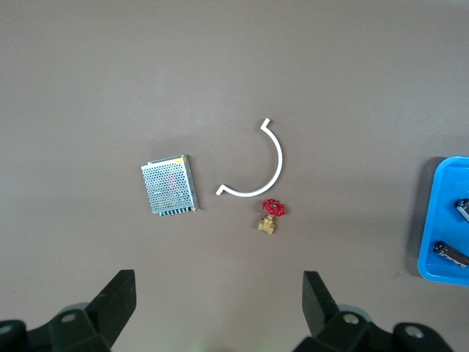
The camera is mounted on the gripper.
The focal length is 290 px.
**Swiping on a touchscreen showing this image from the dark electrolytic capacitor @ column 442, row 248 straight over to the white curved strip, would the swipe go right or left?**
Left.

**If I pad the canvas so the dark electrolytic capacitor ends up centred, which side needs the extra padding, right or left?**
Right.

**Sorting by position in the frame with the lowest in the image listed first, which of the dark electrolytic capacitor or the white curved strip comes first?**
The dark electrolytic capacitor.

